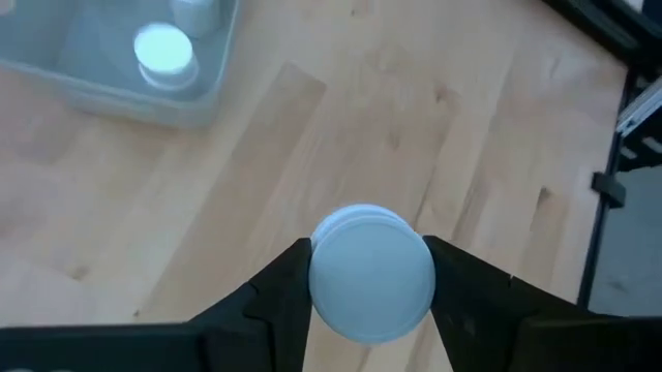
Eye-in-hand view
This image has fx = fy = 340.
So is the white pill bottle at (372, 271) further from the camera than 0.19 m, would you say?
No.
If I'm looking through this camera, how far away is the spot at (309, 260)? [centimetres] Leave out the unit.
9.2
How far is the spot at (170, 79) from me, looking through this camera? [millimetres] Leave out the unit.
228
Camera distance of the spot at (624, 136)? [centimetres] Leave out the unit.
46.1
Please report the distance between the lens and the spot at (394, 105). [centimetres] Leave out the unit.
35.6
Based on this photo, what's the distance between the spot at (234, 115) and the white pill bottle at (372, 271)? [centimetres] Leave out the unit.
25.3
